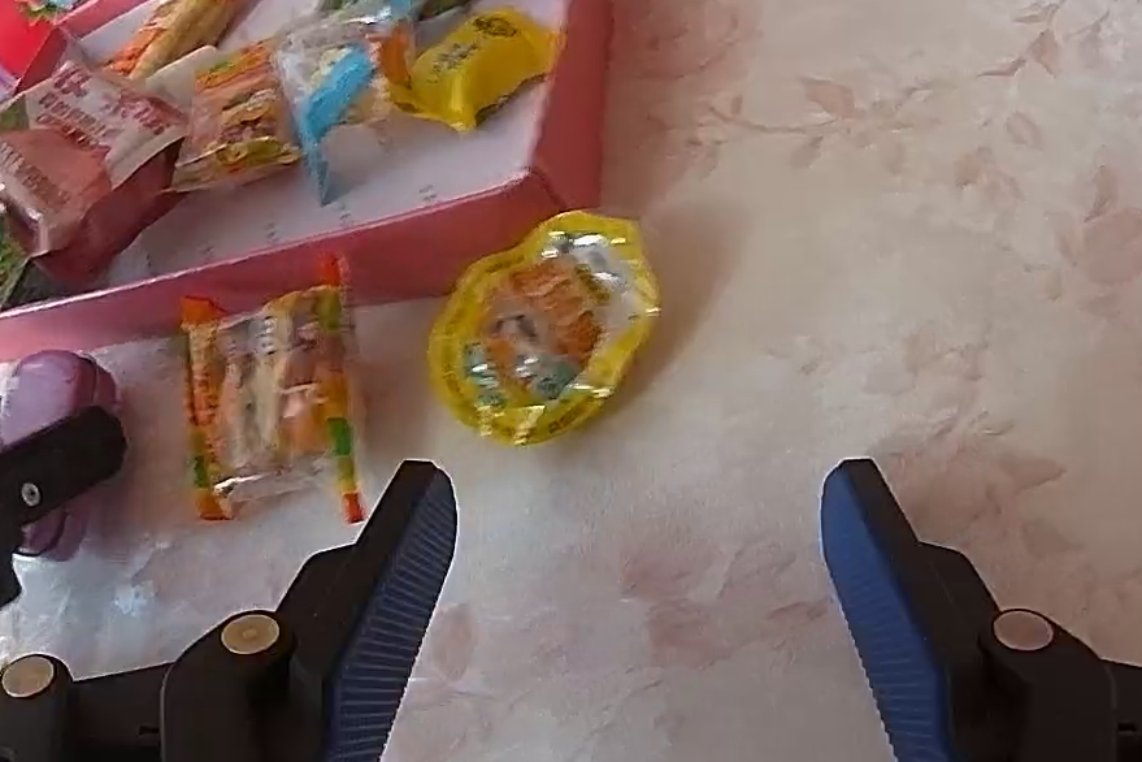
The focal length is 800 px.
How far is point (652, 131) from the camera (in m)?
0.185
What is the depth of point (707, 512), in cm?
13.3
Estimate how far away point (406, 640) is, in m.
0.090
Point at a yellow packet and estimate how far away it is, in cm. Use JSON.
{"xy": [499, 51], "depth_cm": 18.8}
